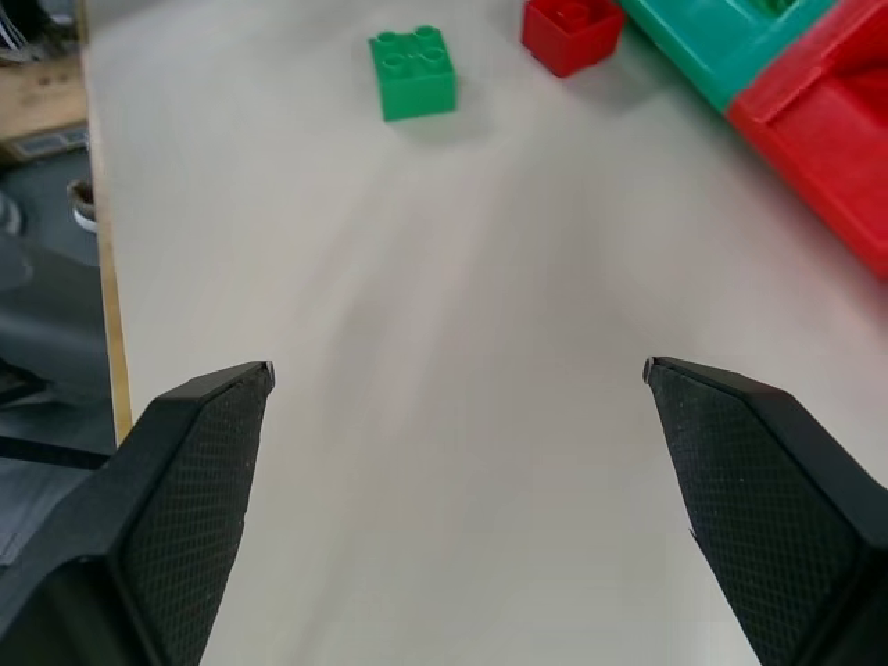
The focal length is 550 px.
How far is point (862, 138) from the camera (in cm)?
17.4
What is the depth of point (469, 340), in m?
0.198
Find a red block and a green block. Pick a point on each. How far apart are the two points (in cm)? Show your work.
Red block: pixel (569, 35), depth ≈ 23.8 cm
Green block: pixel (414, 68), depth ≈ 23.2 cm
Gap across the image ≈ 7.0 cm
Depth gap = 23.8 − 23.2 = 0.6 cm
Total distance = √(gap across the image² + depth gap²) = √(7.0² + 0.6²) = 7.0 cm
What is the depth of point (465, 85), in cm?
26.2
